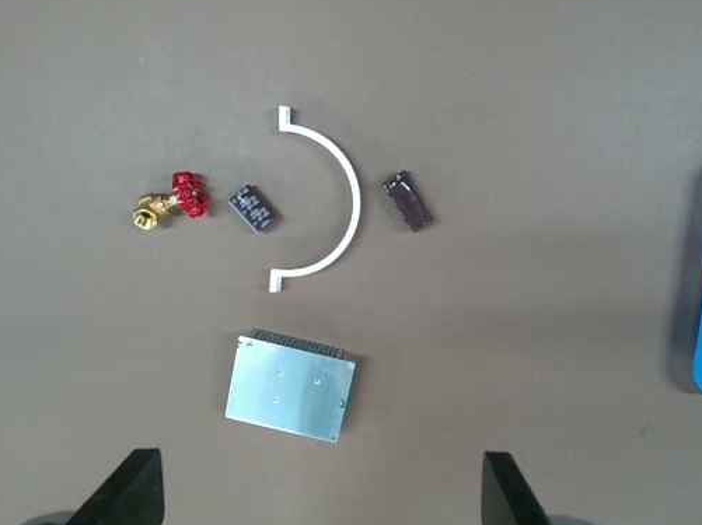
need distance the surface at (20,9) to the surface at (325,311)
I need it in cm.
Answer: My estimate is 46cm.
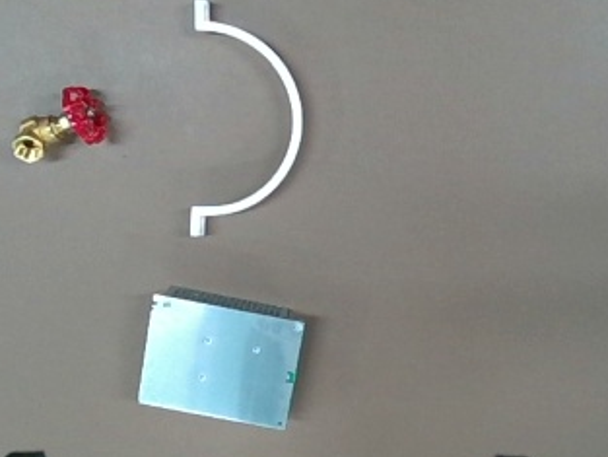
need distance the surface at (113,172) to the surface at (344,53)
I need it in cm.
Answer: My estimate is 23cm.
